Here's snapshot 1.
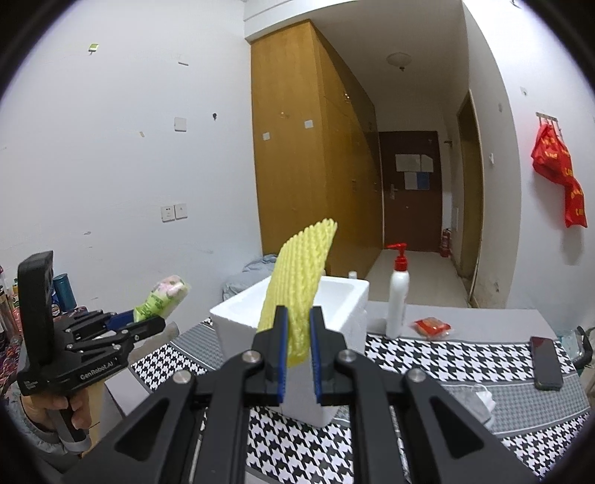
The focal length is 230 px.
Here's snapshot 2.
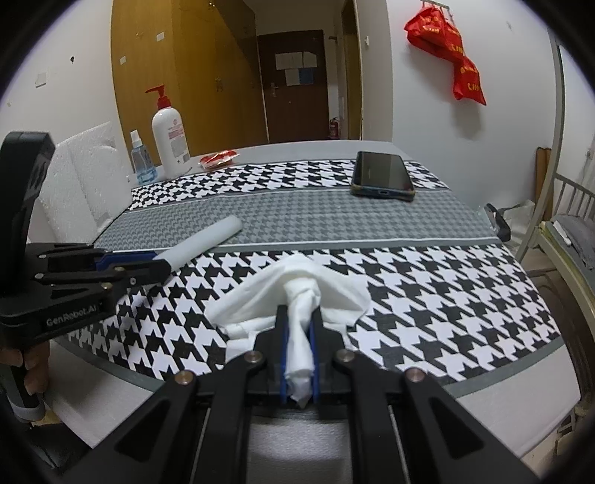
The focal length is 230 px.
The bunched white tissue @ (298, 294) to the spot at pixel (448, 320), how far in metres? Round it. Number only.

0.1

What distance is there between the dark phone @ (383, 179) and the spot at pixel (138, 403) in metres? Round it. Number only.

0.3

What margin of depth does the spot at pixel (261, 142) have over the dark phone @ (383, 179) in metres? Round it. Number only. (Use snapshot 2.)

2.9

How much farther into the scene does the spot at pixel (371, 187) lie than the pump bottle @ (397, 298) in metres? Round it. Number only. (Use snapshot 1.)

2.4

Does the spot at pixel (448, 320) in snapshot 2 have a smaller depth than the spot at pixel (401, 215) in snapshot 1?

yes

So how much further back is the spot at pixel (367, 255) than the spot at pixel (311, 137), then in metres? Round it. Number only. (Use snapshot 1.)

1.3

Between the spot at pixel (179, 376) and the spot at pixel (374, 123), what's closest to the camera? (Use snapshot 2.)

spot at pixel (179, 376)

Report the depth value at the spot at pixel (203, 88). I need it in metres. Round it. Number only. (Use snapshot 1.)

1.1

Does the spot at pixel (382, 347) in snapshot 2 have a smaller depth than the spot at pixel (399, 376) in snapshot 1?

no

